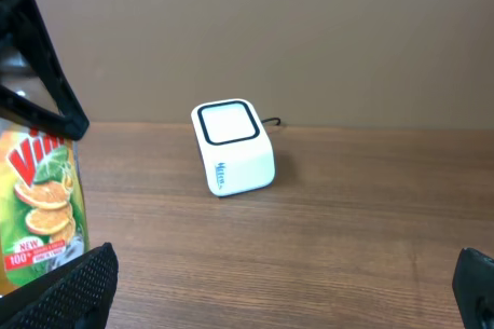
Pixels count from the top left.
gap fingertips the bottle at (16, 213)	15.7 centimeters.
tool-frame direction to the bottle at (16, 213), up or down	Down.
